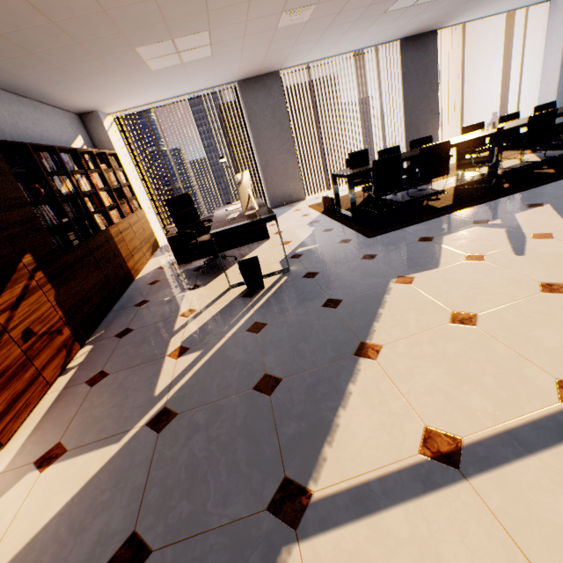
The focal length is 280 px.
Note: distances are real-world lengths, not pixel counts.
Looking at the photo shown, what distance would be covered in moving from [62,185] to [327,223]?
13.3 ft

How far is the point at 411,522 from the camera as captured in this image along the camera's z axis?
111 cm

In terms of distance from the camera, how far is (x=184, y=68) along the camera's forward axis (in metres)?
4.77

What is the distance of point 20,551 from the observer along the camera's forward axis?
4.53ft

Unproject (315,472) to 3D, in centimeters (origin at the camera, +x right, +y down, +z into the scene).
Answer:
(16, 93, 137)

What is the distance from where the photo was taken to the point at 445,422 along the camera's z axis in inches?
56.1

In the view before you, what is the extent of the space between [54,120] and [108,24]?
9.08ft

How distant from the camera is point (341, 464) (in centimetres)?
137

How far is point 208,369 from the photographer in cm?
227

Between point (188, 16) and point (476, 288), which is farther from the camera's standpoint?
point (188, 16)

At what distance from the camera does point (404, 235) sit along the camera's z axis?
12.3 feet

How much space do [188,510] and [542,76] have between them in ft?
38.6

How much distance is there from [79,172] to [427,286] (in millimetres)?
5057

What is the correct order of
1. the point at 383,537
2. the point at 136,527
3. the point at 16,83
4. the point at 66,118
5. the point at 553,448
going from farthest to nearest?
the point at 66,118 > the point at 16,83 > the point at 136,527 > the point at 553,448 > the point at 383,537

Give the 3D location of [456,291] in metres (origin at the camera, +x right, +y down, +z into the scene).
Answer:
(1.47, 0.09, 2.38)

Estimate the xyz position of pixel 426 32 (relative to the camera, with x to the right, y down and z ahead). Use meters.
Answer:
(3.48, -5.97, 6.76)

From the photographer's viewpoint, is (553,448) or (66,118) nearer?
(553,448)

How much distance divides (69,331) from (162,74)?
4.42 metres

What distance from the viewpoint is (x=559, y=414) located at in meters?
1.33

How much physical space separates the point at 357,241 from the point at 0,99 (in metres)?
5.09

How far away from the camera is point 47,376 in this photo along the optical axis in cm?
257

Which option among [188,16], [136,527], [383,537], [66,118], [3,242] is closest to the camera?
[383,537]

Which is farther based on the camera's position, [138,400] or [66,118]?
[66,118]
